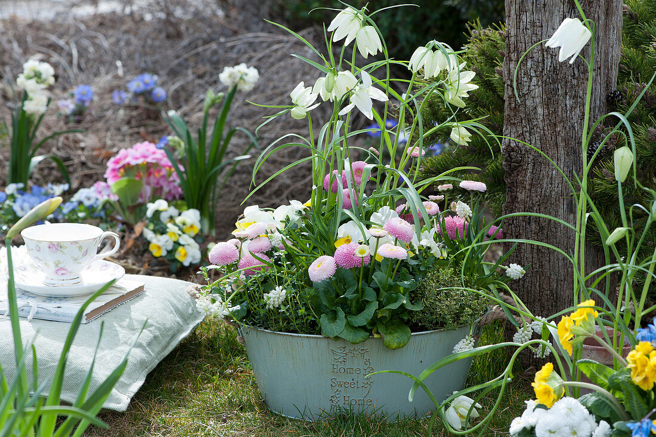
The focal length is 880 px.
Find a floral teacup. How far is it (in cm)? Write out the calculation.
Position in the image: (65, 249)
Endpoints: (28, 253), (118, 245)
Apparent size = √((118 − 28)² + (253 − 245)²) = 90 px
Real size ≈ 12.7 cm
Depth = focal length × real size / apparent size = 880 × 12.7 / 90 = 124.2 cm
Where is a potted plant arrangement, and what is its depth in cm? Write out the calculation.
Position in the image: (361, 243)
Endpoints: (328, 411), (374, 13)
Apparent size = √((374 − 328)² + (411 − 13)²) = 401 px
Real size ≈ 52.6 cm
Depth = focal length × real size / apparent size = 880 × 52.6 / 401 = 115.4 cm
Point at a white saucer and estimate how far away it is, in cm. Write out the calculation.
Position in the image: (86, 287)
Endpoints: (15, 282), (124, 274)
Apparent size = √((124 − 15)² + (282 − 274)²) = 109 px
Real size ≈ 15.7 cm
Depth = focal length × real size / apparent size = 880 × 15.7 / 109 = 126.8 cm
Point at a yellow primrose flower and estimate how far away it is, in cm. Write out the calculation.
Position in the image: (565, 333)
Endpoints: (564, 315), (568, 353)
Apparent size = √((568 − 564)² + (353 − 315)²) = 38 px
Real size ≈ 4.2 cm
Depth = focal length × real size / apparent size = 880 × 4.2 / 38 = 97.3 cm
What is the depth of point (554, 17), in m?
1.224
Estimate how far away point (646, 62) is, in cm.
129.6
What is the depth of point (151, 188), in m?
1.850
